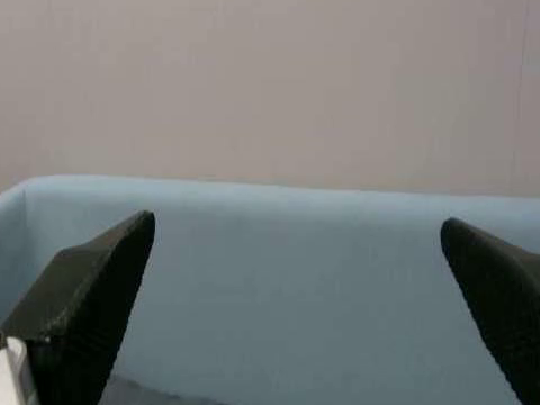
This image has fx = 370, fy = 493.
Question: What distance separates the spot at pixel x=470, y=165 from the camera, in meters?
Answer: ~0.730 m

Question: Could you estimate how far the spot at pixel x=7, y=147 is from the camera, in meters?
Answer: ~1.089 m

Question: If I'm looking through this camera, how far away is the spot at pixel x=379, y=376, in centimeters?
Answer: ~68.9 cm

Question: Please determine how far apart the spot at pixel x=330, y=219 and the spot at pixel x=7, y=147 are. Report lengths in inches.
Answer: ~39.2 in

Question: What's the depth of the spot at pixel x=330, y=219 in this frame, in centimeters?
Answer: ~69.9 cm

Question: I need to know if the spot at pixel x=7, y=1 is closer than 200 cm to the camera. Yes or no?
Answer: Yes

